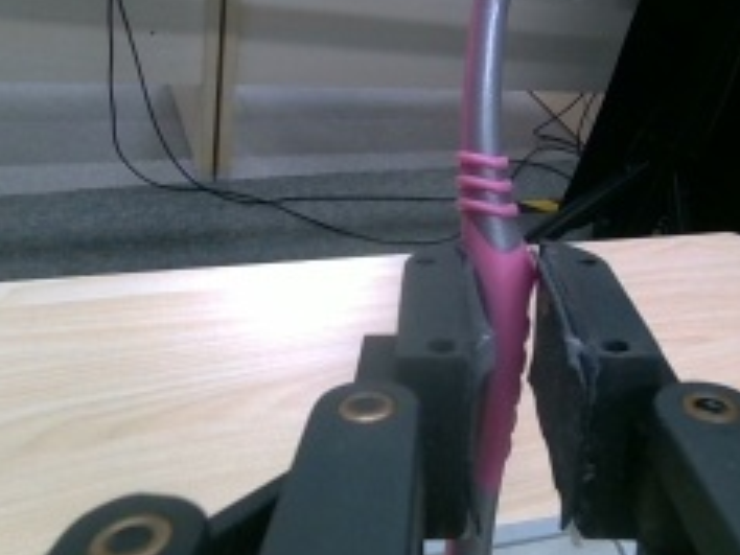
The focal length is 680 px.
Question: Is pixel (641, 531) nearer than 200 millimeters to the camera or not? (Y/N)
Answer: Y

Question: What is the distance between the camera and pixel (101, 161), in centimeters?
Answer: around 159.2 centimeters

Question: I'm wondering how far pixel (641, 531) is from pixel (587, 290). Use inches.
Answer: around 1.2 inches

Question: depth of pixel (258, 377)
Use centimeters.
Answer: around 37.8 centimeters

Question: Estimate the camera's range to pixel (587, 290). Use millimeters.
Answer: around 89 millimeters

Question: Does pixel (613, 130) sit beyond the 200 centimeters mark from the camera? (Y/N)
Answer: N

